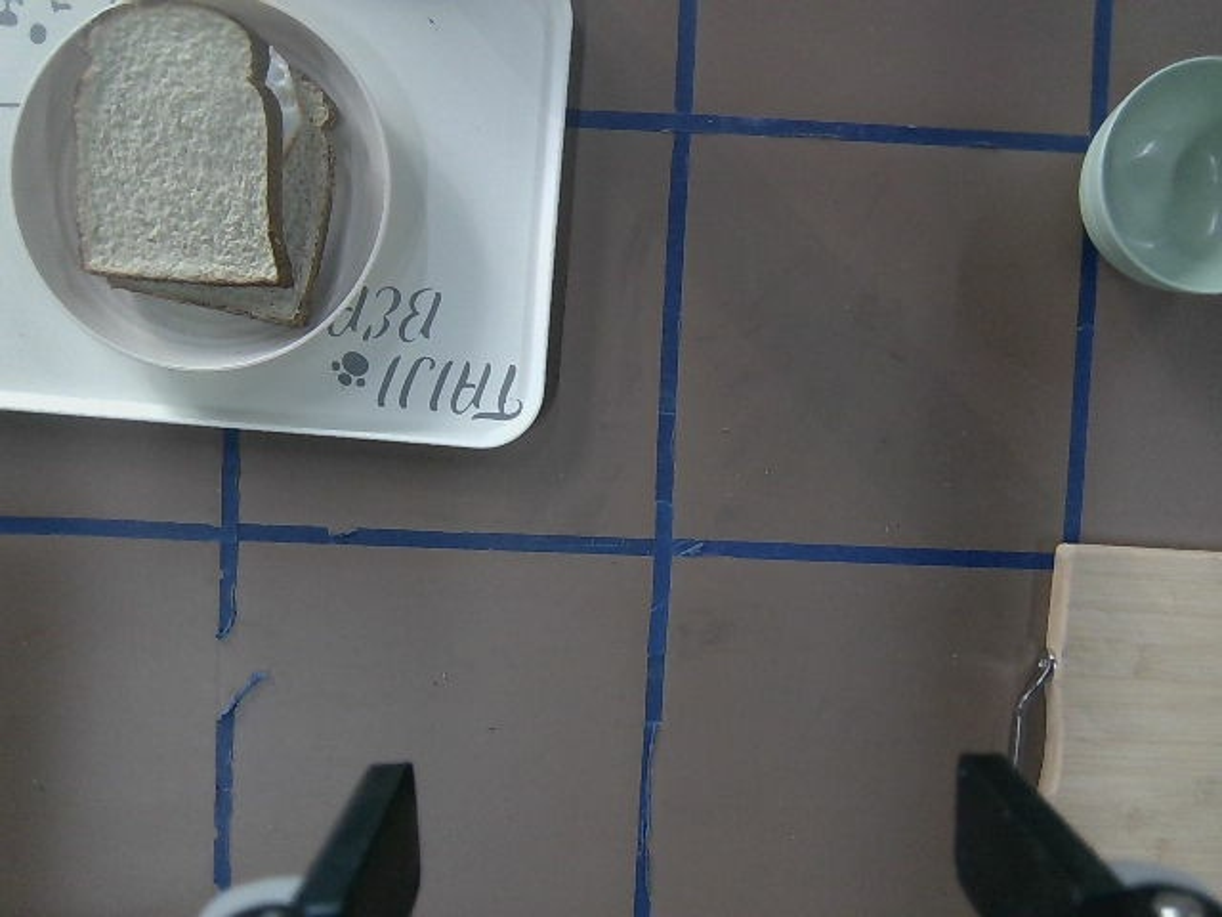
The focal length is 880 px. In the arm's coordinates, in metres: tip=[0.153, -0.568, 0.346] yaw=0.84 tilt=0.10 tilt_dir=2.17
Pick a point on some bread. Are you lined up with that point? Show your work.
Bread: pixel (180, 157)
Spot straight below the gripper: (625, 561)
Error right in the picture: about -0.217 m
Error up in the picture: about 0.210 m
Picture right, in the arm's axes = (cos(yaw), sin(yaw)) = (cos(0.84), sin(0.84)) = (0.667, 0.745)
Picture up, in the arm's axes = (-sin(yaw), cos(yaw)) = (-0.745, 0.667)
Move = error right * picture right + error up * picture up = -0.217 * (0.667, 0.745) + 0.210 * (-0.745, 0.667) = (-0.301, -0.022) m
New position = tip + move = (0.153, -0.568) + (-0.301, -0.022) = (-0.148, -0.590) m
Length of the move = sqrt((-0.301)^2 + (-0.022)^2) = 0.302 m
Lined up (within 0.02 m)? 0.302 >= 0.02, so no
